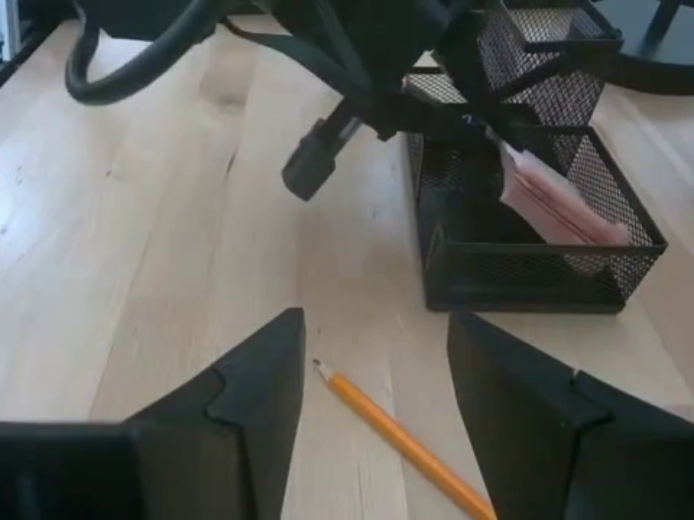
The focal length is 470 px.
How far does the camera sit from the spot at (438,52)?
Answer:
around 8.9 in
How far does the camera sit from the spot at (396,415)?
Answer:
around 8.5 in
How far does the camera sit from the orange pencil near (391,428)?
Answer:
around 8.1 in
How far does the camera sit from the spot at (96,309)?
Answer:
around 10.1 in
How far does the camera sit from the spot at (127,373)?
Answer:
around 9.0 in
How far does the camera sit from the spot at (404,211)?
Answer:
around 12.2 in
